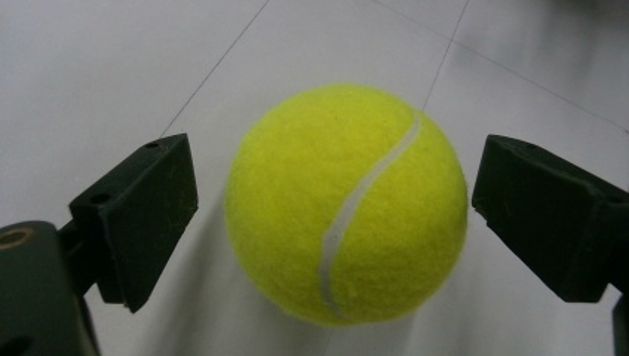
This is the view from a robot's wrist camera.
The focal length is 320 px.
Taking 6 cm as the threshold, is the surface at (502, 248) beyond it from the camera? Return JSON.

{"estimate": true}

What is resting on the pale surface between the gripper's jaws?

A tennis ball

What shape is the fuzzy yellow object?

Round, a sphere

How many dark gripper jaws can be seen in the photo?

Two

